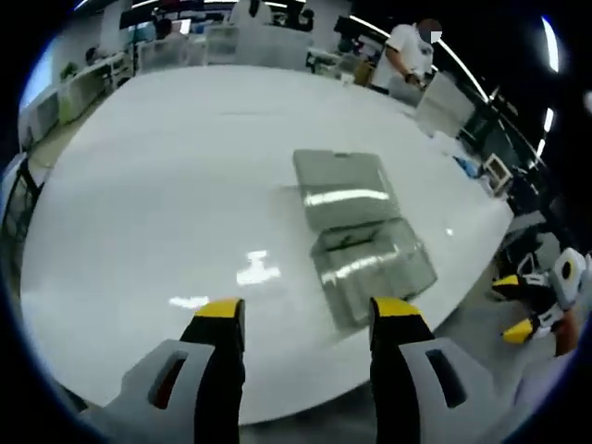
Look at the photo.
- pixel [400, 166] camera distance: 0.49 m.
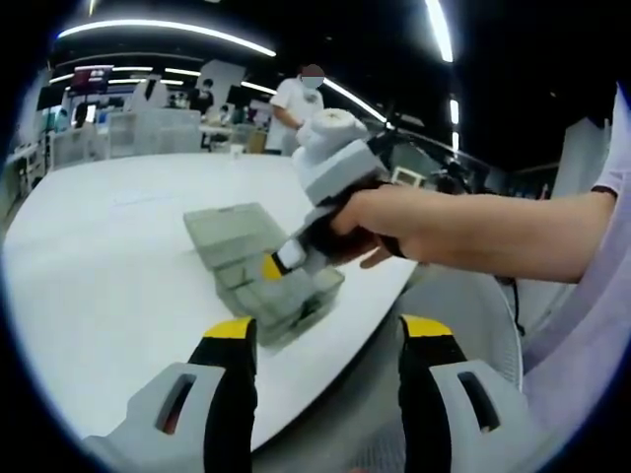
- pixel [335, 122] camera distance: 0.15 m.
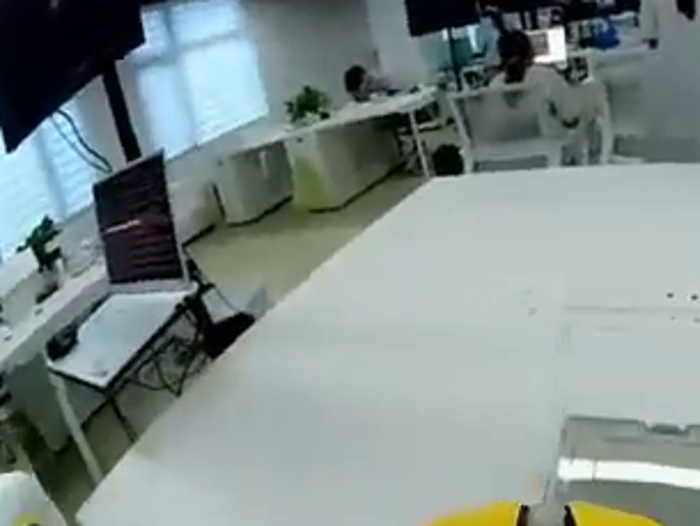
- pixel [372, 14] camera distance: 5.73 m.
